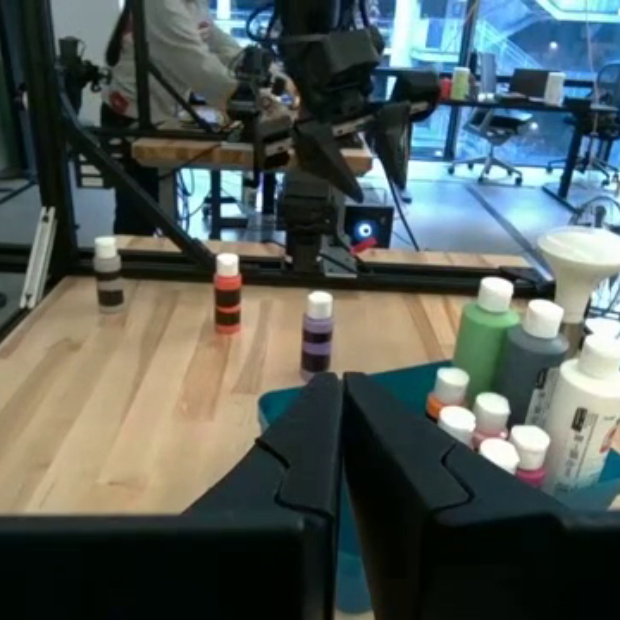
Check the length of the tall white bottle at (595, 384).
1) 0.117 meters
2) 0.213 meters
Answer:
1)
what depth is the tall white bottle at (595, 384) at
1) 0.394 meters
2) 0.084 meters
3) 0.182 meters
4) 0.851 meters
Answer:
1)
How far is it from the tall white bottle at (595, 384) over to the big green bottle at (491, 317)?
1) 0.261 meters
2) 0.168 meters
3) 0.107 meters
Answer:
3)
